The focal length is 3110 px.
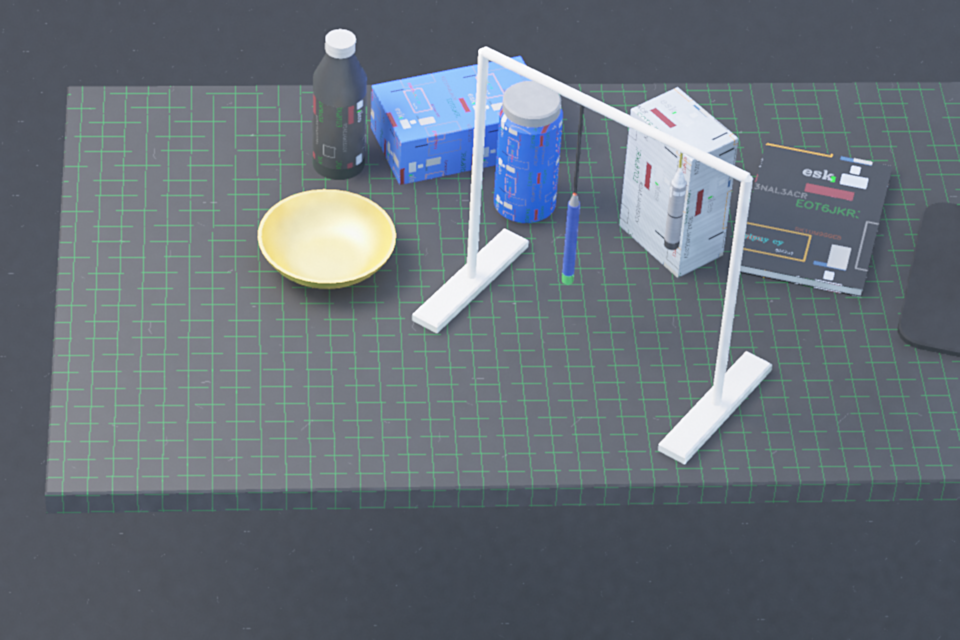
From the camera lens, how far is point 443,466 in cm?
296.5

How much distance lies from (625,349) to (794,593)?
824 mm

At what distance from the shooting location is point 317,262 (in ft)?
10.352

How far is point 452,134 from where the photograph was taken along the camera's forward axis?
3.227 m

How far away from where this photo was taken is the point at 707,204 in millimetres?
3120

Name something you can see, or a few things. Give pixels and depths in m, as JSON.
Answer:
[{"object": "bottle", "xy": [339, 110], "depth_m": 3.186}, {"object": "book", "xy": [814, 218], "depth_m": 3.225}]

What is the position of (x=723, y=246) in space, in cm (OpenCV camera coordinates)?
(25.0, -7.5, 318.5)

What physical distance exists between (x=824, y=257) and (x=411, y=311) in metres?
0.431

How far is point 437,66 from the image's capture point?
14.801ft

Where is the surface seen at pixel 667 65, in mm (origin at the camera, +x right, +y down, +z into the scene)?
(274, -372, 4536)

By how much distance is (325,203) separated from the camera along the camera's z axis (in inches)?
125.57

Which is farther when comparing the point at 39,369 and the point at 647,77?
the point at 647,77

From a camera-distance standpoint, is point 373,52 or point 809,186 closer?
point 809,186

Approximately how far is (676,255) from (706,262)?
0.152 feet

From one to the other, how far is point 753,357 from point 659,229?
0.584 ft

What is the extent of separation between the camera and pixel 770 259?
3.177m

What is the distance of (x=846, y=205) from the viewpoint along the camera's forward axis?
10.635 ft

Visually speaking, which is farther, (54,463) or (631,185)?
(631,185)
